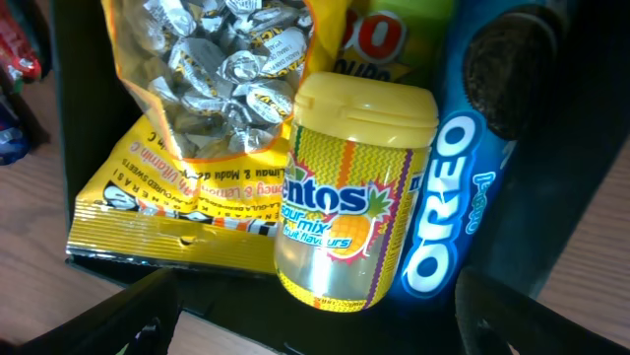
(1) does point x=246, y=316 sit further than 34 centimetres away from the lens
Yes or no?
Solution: no
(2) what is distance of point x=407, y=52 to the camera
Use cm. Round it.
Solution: 15 centimetres
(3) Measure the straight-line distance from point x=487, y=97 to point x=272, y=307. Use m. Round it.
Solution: 0.13 metres
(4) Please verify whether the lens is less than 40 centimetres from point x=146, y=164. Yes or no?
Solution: yes
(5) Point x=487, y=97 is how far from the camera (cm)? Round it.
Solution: 12 centimetres
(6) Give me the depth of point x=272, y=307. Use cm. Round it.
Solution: 16 centimetres
